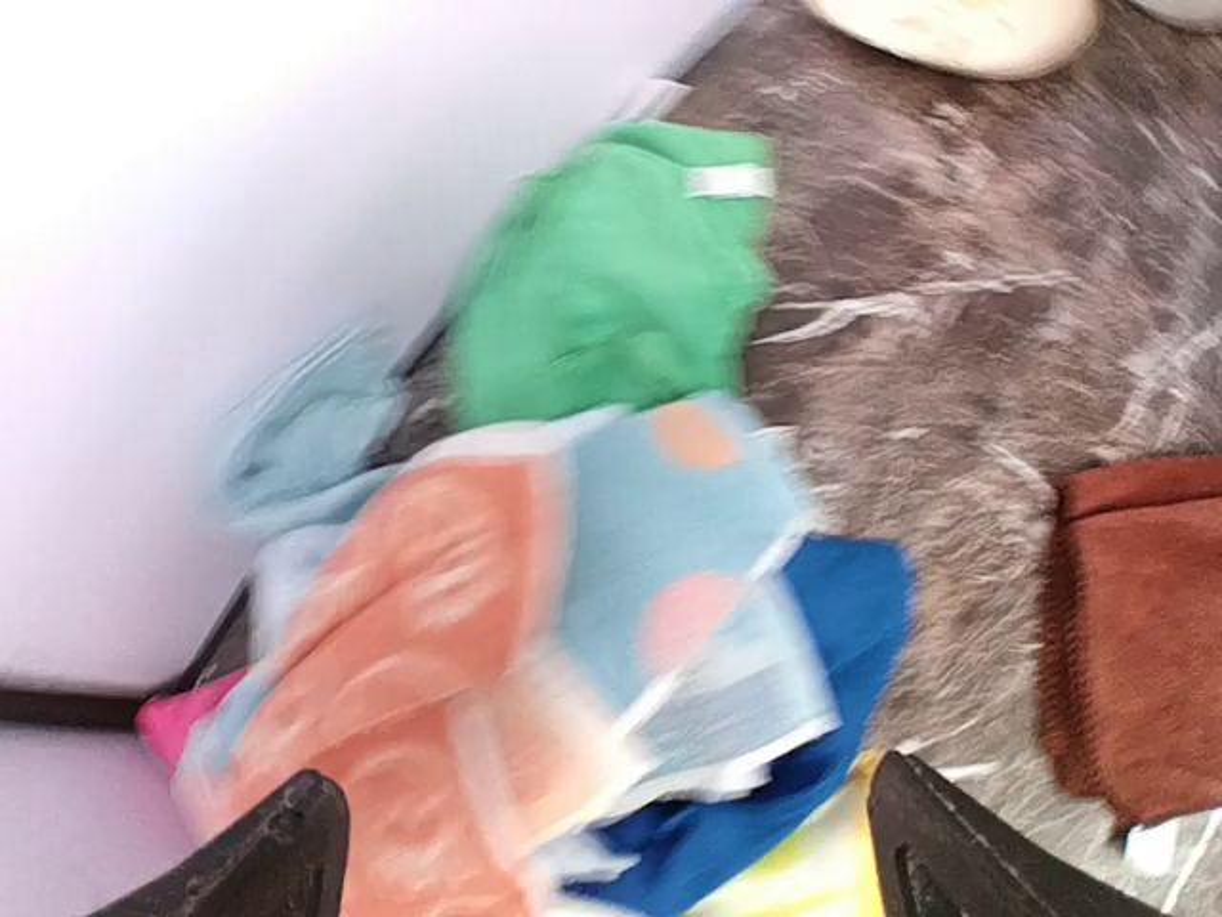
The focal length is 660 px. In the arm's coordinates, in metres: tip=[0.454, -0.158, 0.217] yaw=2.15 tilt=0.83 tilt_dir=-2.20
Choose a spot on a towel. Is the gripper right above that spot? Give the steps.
Towel: at (1131, 688)
Where the gripper would land: (763, 728)
Gap right in the picture ≈ 0.163 m
Gap up in the picture ≈ -0.007 m, ignoring height (the point only appears above the landing spot because of the viewpoint)
Picture right, in the arm's axes = (cos(yaw), sin(yaw)) = (cos(2.15), sin(2.15)) = (-0.547, 0.837)
Picture up, in the arm's axes = (-sin(yaw), cos(yaw)) = (-0.837, -0.547)
Move = gap right × picture right + gap up × picture up = 0.163 × (-0.547, 0.837) + (-0.007) × (-0.837, -0.547) = (-0.083, 0.140) m
Target = tip + move = (0.454, -0.158) + (-0.083, 0.140) = (0.371, -0.018) m
Distance to move = √((-0.083)² + 0.140²) = 0.163 m
Lined up (within 0.02 m)? 0.163 ≥ 0.02, so no
